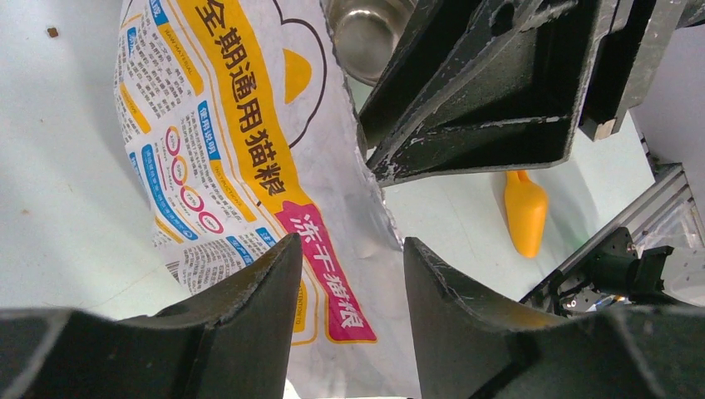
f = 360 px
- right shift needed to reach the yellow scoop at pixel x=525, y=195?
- yes
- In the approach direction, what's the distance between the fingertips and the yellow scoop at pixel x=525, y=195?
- 0.246m
